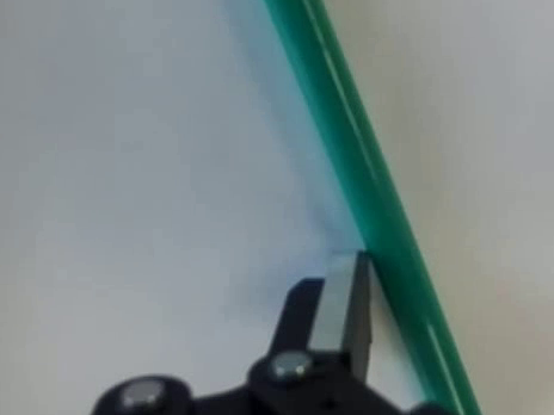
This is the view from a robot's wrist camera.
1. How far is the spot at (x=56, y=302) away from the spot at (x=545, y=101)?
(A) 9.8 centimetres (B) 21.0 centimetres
A
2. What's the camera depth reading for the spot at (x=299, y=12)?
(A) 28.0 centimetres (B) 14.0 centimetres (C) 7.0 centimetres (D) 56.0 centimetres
B
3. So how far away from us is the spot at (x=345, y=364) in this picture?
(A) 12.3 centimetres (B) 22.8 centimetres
A
